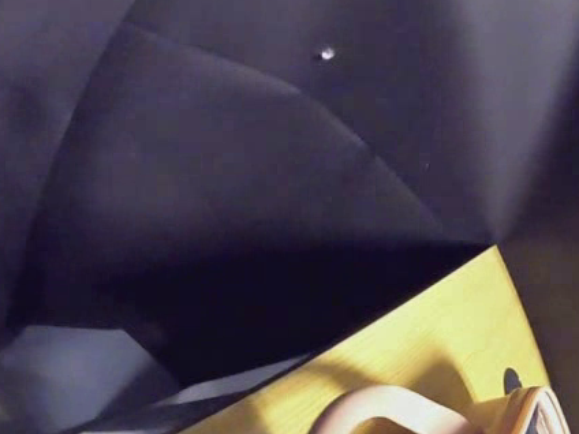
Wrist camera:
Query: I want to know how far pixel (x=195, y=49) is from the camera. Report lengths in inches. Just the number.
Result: 11
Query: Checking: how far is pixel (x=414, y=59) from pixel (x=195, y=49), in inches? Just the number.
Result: 6
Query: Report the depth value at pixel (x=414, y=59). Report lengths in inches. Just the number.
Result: 12
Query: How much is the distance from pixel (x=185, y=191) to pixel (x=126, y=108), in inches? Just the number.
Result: 4
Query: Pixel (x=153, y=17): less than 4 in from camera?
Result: Nope.
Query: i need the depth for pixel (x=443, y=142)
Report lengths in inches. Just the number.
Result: 14
